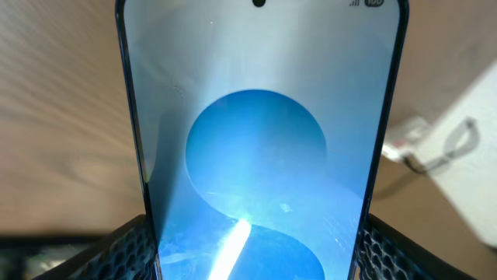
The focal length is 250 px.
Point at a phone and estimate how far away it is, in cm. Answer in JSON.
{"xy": [261, 76], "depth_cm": 7.1}
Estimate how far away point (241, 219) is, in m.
0.087
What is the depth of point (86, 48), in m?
0.143
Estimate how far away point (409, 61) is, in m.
0.316
